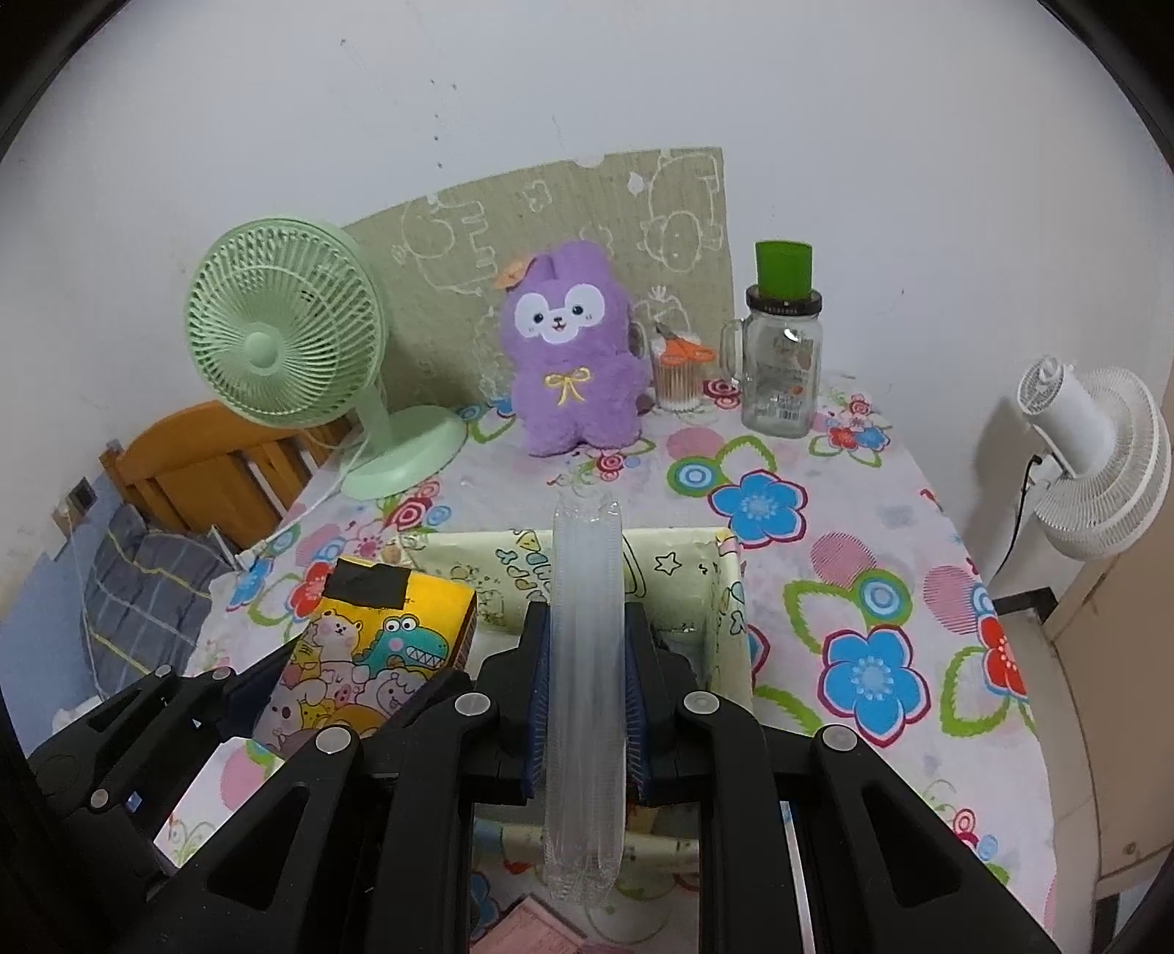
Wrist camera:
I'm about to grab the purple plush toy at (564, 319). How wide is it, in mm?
roughly 116 mm
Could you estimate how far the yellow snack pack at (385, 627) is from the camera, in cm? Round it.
12 cm, roughly.
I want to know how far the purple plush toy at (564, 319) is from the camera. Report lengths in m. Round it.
I'd estimate 0.41 m.
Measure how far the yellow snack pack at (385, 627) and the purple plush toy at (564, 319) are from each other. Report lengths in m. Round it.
Somewhere around 0.36 m.
